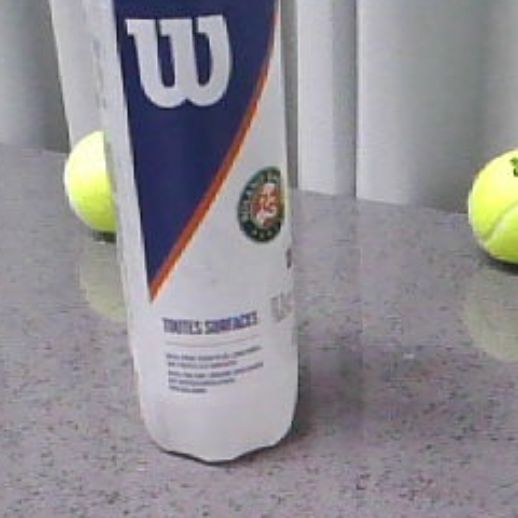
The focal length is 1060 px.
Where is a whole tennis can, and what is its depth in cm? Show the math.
Location: (195, 188)
Opposite edges: (115, 199), (287, 190)
Size in the image = √((287 − 115)² + (199 − 190)²) = 172 px
Physical size ≈ 6.8 cm
Distance = focal length × physical size ÷ size in the image = 1060 × 6.8 ÷ 172 = 41.9 cm
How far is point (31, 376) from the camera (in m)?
0.546
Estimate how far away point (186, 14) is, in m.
0.360
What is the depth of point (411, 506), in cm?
43.3
